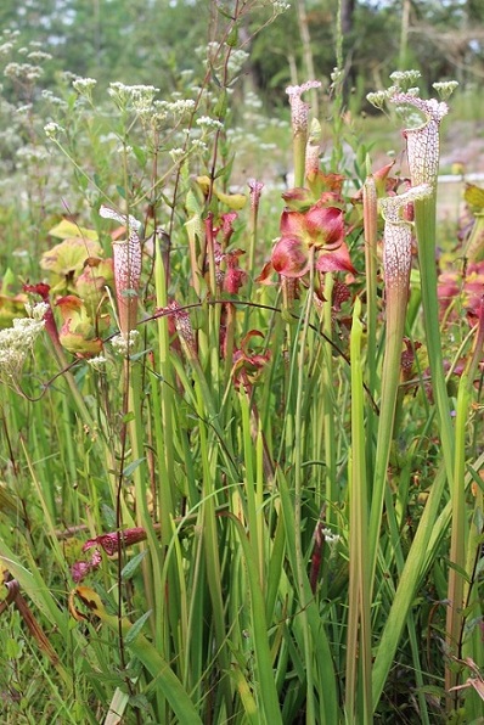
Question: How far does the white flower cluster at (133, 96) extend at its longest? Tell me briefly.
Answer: About 0.05 meters, I think.

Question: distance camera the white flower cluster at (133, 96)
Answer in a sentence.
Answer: I'd say 1.57 meters.

